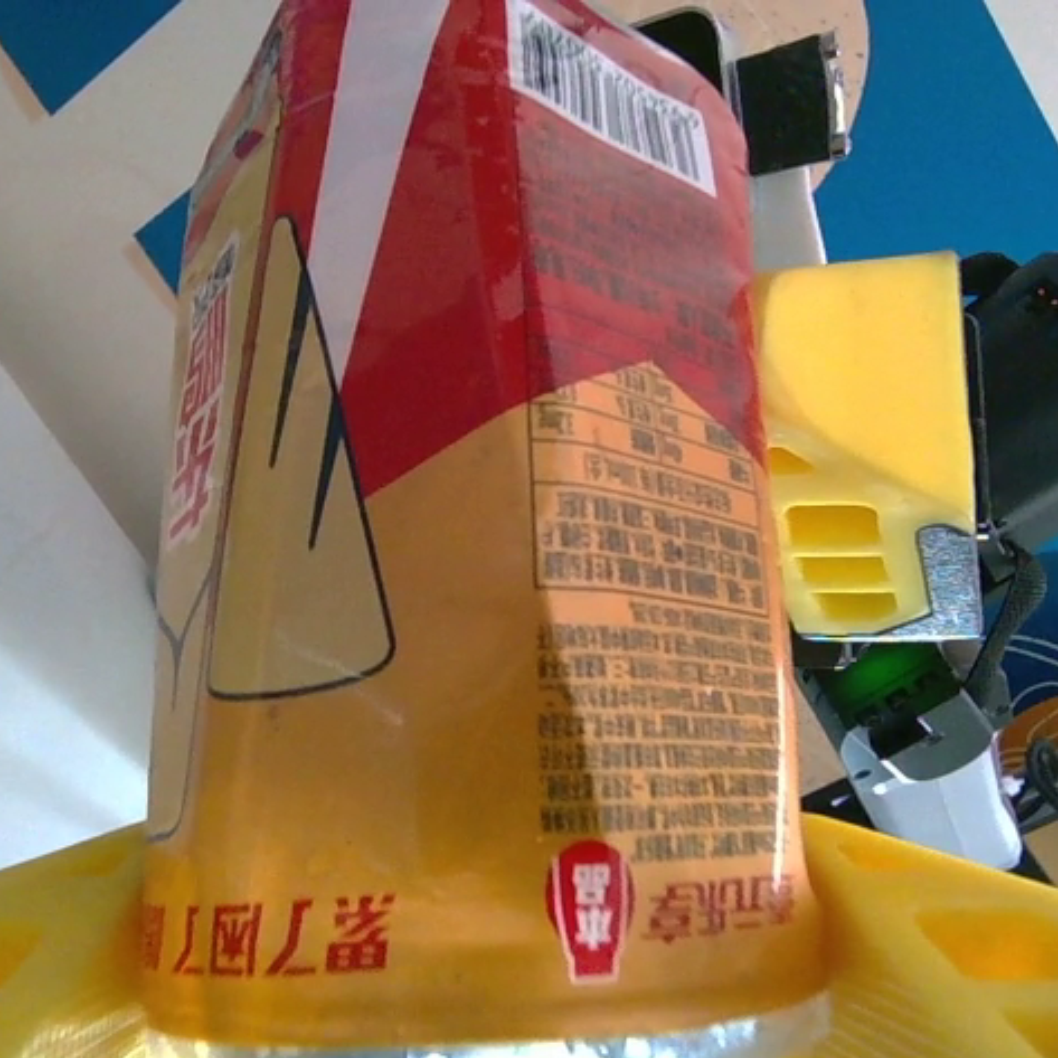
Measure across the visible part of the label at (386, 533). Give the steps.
Physical span ≈ 5.2 cm
Edges: (162, 536), (773, 528)
Span in pixels = √((773 - 162)² + (536 - 528)²) = 611 px
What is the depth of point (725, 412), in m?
0.07
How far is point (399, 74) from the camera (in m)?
0.07
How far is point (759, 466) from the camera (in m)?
0.07
